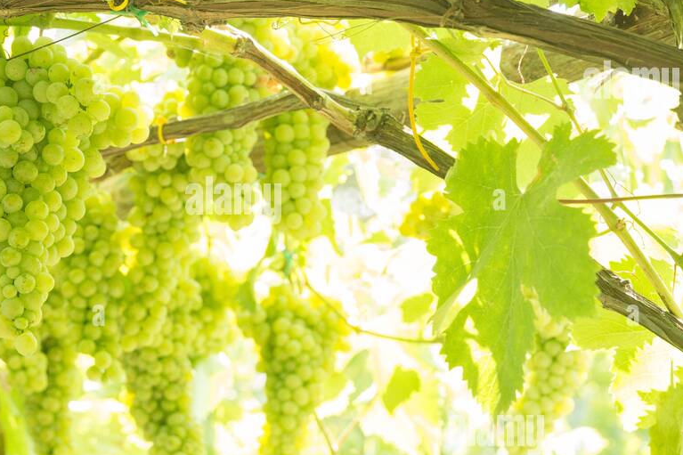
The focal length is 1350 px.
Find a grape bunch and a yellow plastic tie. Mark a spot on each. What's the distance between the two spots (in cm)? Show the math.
Grape bunch: at (21, 166), depth ≈ 87.9 cm
Yellow plastic tie: at (411, 109), depth ≈ 103.9 cm
Offset across the image ≈ 27.9 cm
Depth offset = 103.9 − 87.9 = 16.0 cm
Total distance = √(offset across the image² + depth offset²) = √(27.9² + 16.0²) = 32.2 cm
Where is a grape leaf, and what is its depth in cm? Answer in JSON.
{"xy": [515, 248], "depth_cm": 89.2}
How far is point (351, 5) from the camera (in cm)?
87.1
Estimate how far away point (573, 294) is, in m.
0.855
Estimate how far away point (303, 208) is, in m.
1.232
